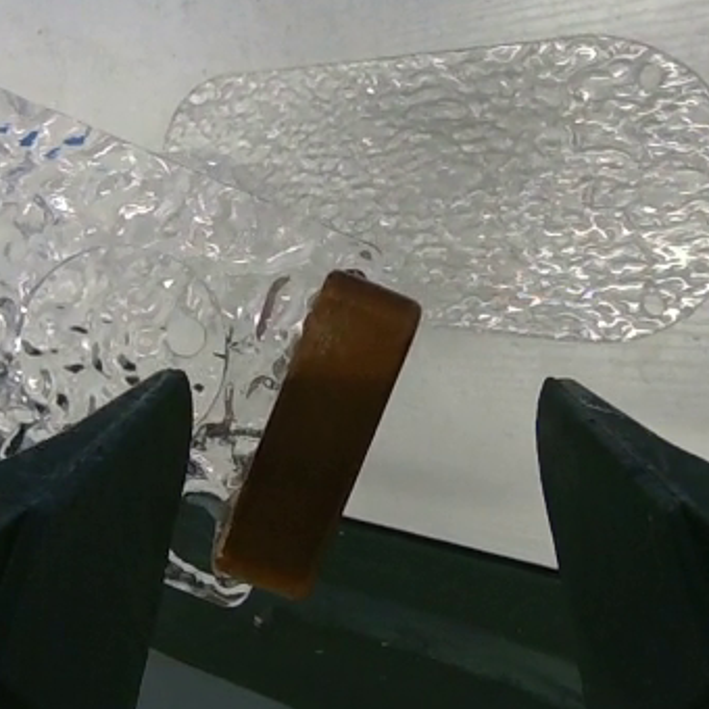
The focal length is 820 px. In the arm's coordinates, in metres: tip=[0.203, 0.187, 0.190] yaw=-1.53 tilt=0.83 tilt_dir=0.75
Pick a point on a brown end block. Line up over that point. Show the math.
Brown end block: pixel (361, 328)
Where the gripper would land: (361, 388)
Offset right in the picture ≈ 0.000 m
Offset up in the picture ≈ 0.012 m
Picture right, in the arm's axes = (cos(yaw), sin(yaw)) = (cos(-1.53), sin(-1.53)) = (0.041, -0.999)
Picture up, in the arm's axes = (-sin(yaw), cos(yaw)) = (0.999, 0.041)
Move = offset right × picture right + offset up × picture up = 0.000 × (0.041, -0.999) + 0.012 × (0.999, 0.041) = (0.012, 0.000) m
New position = tip + move = (0.203, 0.187) + (0.012, 0.000) = (0.215, 0.187) m
Length of the move = √(0.012² + 0.000²) = 0.012 m
Already lined up (within 0.02 m)? 0.012 < 0.02, so yes
